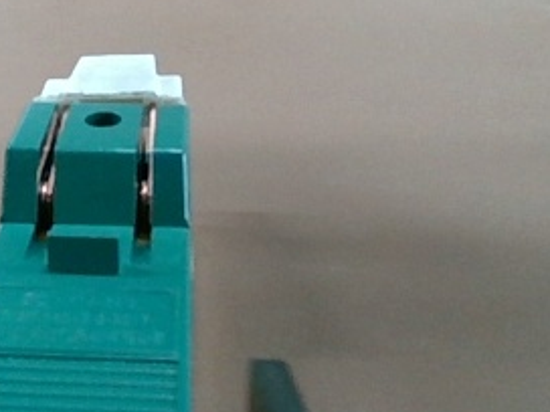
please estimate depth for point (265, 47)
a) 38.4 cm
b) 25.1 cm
a) 38.4 cm
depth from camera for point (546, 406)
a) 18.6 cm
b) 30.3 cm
a) 18.6 cm
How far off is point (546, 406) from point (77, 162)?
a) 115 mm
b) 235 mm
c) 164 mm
a) 115 mm
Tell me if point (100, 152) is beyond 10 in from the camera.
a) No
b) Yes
a) No
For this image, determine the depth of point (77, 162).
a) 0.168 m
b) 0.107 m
a) 0.168 m
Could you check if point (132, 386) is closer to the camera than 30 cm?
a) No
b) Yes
b) Yes
